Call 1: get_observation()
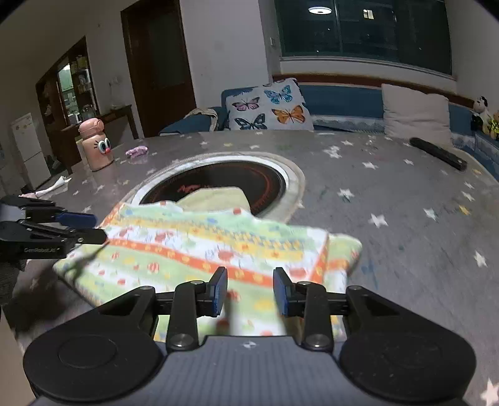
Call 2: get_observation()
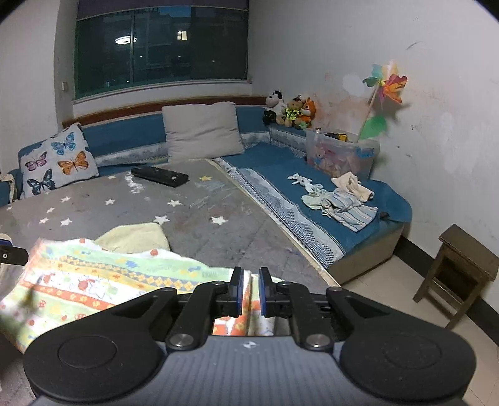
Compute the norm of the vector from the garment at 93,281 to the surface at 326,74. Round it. 180 centimetres
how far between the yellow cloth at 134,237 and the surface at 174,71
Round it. 258 centimetres
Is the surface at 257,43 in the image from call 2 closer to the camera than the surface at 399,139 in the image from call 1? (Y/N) N
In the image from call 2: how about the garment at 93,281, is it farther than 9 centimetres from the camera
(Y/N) Y
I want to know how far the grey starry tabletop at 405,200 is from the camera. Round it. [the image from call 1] 27 centimetres
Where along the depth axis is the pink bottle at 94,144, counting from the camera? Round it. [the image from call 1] 52 centimetres
